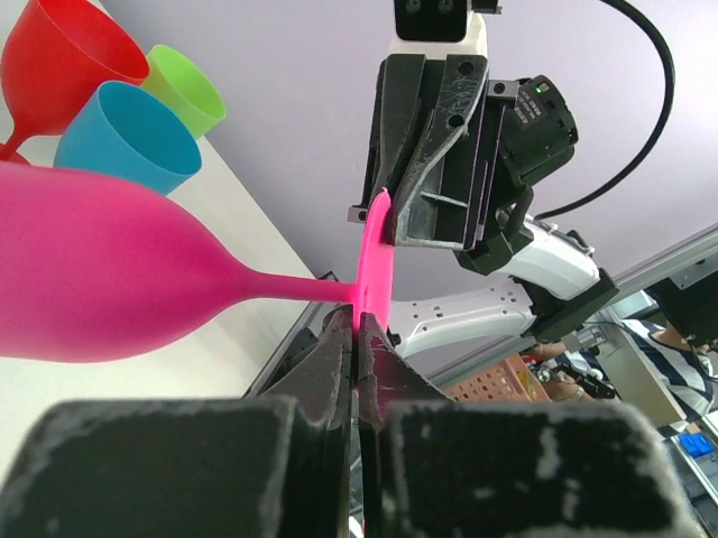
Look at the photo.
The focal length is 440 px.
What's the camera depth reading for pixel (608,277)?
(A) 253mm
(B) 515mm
B

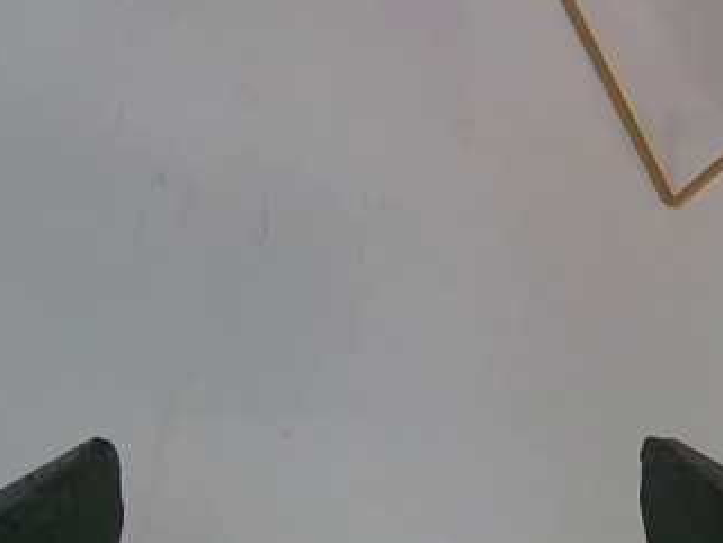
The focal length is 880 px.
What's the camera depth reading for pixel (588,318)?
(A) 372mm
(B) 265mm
A

